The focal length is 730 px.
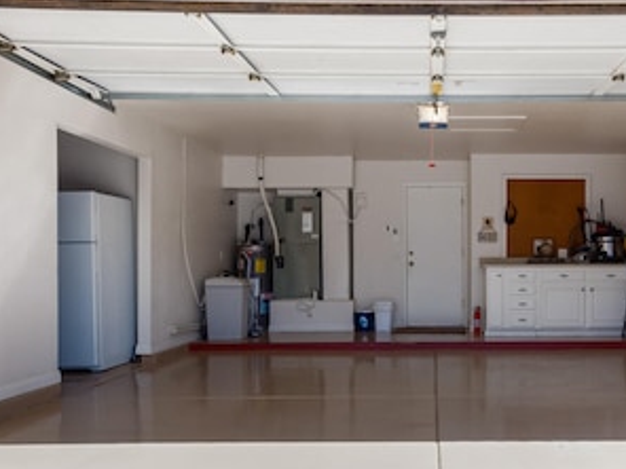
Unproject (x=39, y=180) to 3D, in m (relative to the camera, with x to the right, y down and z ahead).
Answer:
(-1.94, -0.38, 5.73)

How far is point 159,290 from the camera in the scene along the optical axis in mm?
8049

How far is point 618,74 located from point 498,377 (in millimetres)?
2816

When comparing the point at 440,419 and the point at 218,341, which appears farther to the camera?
the point at 218,341

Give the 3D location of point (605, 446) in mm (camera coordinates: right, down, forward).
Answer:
(1629, 1187, 3842)

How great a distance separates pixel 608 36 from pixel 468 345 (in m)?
4.83

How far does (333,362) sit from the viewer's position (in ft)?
24.9

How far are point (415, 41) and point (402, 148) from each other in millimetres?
5127

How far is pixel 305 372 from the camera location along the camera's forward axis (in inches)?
273

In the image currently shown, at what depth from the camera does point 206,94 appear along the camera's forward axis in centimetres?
628

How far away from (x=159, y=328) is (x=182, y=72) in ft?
10.6

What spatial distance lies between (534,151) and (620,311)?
7.83 feet

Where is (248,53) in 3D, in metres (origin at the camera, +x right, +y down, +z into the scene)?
(-0.40, -1.17, 4.95)

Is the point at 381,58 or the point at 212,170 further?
the point at 212,170

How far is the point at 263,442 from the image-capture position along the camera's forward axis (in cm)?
429

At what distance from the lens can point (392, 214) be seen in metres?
10.7

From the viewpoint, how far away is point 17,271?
5442 mm

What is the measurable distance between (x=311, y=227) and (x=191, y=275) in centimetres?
215

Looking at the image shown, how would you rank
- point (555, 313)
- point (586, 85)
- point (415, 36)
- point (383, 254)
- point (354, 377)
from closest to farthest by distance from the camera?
point (415, 36), point (586, 85), point (354, 377), point (555, 313), point (383, 254)

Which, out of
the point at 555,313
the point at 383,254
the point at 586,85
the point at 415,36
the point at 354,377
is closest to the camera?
the point at 415,36

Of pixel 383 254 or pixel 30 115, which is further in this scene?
pixel 383 254

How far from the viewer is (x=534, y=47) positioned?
4.49 meters

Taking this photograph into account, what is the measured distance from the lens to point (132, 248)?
7715mm
